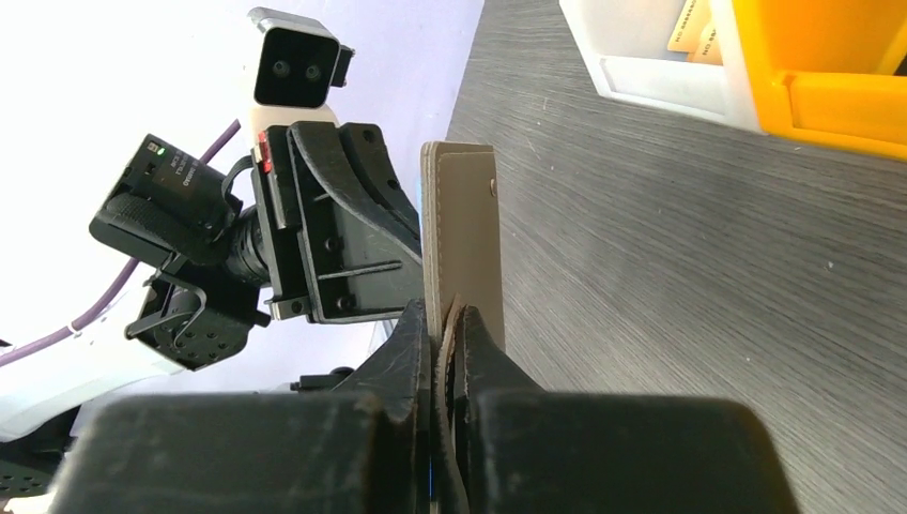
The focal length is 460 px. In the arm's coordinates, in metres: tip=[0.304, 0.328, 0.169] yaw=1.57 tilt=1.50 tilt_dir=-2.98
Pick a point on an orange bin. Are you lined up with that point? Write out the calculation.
Orange bin: pixel (823, 47)
Where the gripper would land if lowered vertically: (756, 365)
Offset right in the picture ≈ 0.085 m
Offset up in the picture ≈ 0.090 m
Picture right, in the arm's axes = (cos(yaw), sin(yaw)) = (cos(1.57), sin(1.57)) = (0.001, 1.000)
Picture up, in the arm's axes = (-sin(yaw), cos(yaw)) = (-1.000, 0.001)
Move = offset right · picture right + offset up · picture up = 0.085 · (0.001, 1.000) + 0.090 · (-1.000, 0.001) = (-0.090, 0.085) m
New position = tip + move = (0.304, 0.328) + (-0.090, 0.085) = (0.214, 0.413) m
Distance to move = √((-0.090)² + 0.085²) = 0.124 m
Lined up (within 0.02 m)? 0.124 ≥ 0.02, so no
